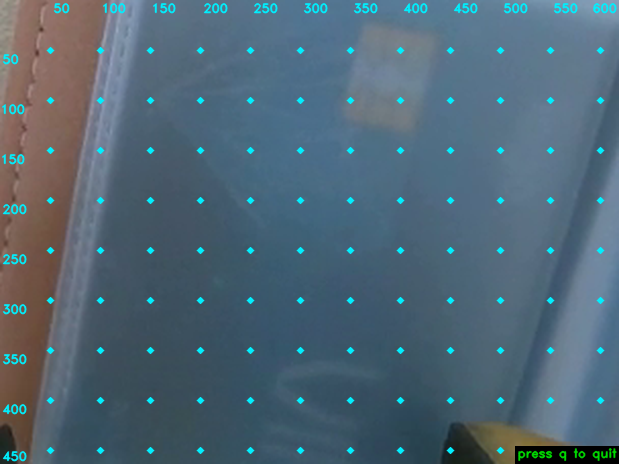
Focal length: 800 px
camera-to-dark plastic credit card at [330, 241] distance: 10 cm
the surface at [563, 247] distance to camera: 10 cm
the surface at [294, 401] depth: 11 cm
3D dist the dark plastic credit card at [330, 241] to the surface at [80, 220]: 3 cm
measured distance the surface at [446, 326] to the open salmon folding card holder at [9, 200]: 6 cm
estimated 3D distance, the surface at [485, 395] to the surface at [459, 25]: 5 cm
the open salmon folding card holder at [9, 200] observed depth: 10 cm
